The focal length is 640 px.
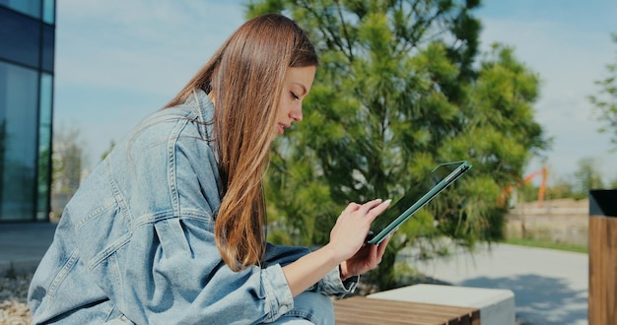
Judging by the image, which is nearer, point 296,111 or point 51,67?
point 296,111

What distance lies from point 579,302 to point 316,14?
3791 mm

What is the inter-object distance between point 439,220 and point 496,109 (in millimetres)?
1028

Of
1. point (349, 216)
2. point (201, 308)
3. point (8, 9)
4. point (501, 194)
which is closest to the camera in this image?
point (201, 308)

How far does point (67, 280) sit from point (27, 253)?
5.56 m

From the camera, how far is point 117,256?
1.34m

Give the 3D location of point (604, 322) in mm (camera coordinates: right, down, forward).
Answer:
(1201, 650, 2609)

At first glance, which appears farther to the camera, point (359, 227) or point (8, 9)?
point (8, 9)

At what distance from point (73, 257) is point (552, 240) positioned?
14914 millimetres

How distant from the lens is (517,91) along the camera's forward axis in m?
5.36

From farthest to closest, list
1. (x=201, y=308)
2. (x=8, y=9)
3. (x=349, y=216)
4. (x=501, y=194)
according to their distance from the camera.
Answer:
(x=8, y=9)
(x=501, y=194)
(x=349, y=216)
(x=201, y=308)

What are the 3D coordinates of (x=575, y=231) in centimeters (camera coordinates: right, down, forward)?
(647, 169, 1561)

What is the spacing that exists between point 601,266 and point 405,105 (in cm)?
296

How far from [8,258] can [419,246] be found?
12.1 ft

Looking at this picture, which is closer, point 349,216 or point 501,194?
point 349,216

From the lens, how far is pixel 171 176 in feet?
4.24

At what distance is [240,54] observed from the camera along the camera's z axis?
1.44 meters

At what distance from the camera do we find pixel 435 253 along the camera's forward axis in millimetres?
5508

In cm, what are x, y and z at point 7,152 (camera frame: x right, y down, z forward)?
(-565, -19, 1206)

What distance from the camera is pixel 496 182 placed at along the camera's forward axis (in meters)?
5.29

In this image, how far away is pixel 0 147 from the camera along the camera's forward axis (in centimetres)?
1190

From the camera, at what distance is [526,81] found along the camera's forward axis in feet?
17.5

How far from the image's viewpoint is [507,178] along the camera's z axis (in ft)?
17.3
